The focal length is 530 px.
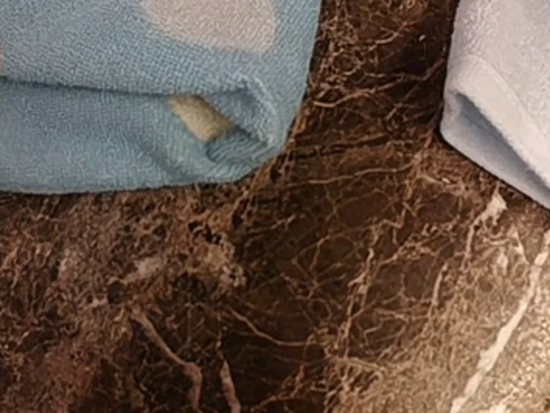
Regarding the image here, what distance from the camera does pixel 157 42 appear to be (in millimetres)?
147

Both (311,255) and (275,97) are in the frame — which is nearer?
(275,97)

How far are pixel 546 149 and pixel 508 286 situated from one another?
0.049m

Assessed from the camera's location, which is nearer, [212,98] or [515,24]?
[212,98]

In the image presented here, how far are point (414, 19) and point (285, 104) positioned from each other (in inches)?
2.84

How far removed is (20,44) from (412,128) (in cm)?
13.3

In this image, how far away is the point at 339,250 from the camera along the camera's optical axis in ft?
0.568

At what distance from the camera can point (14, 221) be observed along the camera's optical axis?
17.4cm

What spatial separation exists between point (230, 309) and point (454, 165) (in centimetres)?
9.1

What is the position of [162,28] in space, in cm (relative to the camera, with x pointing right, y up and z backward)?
(-3.3, 5.2, -14.8)

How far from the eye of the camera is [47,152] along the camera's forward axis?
0.162m

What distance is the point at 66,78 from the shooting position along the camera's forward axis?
14.9 centimetres

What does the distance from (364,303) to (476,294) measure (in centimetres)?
3.9

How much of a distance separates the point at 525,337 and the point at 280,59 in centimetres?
12.6

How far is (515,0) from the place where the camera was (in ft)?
0.606

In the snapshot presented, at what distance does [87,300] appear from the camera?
16.9cm

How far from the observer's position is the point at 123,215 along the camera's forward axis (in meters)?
0.175

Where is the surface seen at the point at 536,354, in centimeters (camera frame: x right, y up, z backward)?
(9.2, -5.2, -16.6)

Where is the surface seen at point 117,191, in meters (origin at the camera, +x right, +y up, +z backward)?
(-0.054, 0.005, -0.176)

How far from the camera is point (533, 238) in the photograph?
0.174 metres
